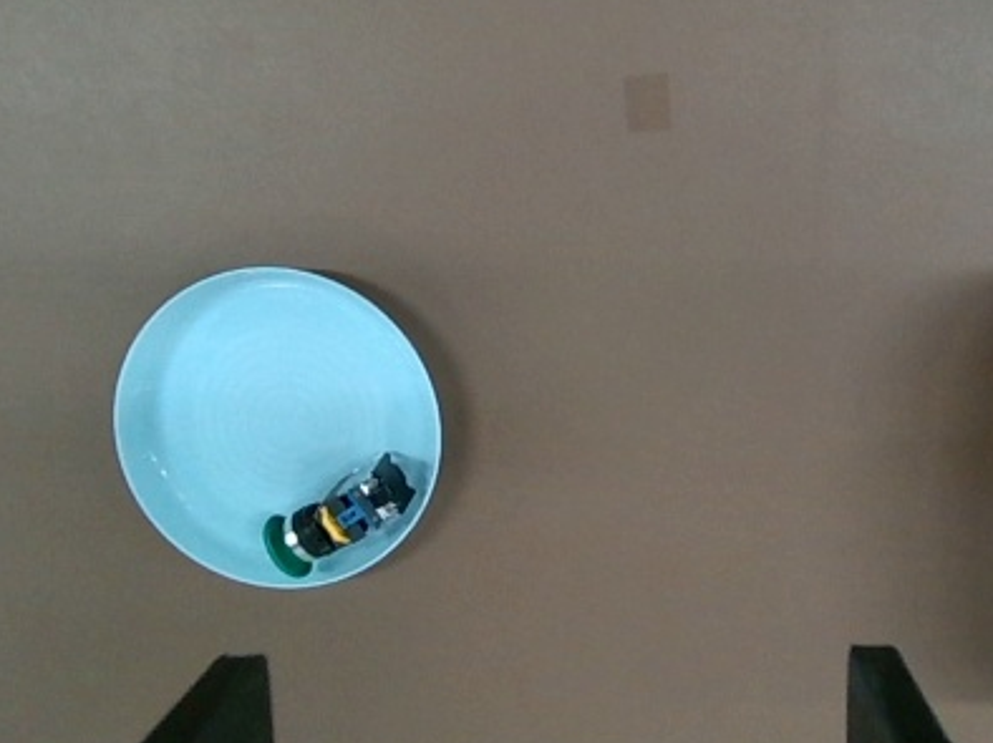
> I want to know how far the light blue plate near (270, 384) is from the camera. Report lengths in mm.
556 mm
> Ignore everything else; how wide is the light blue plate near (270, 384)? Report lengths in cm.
18.4 cm
